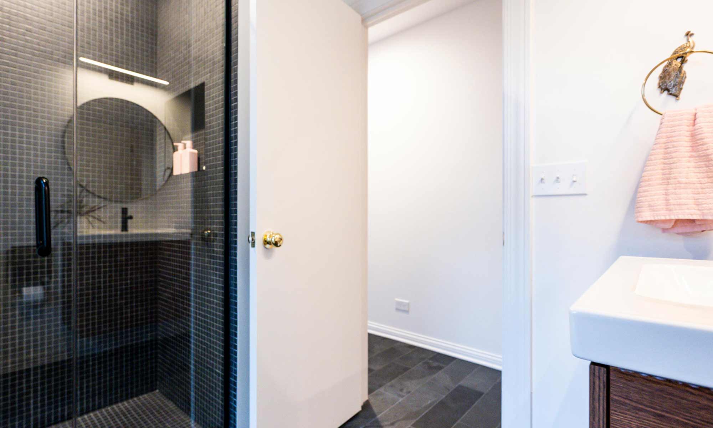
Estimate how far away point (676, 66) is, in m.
1.001
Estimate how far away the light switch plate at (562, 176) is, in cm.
120.4
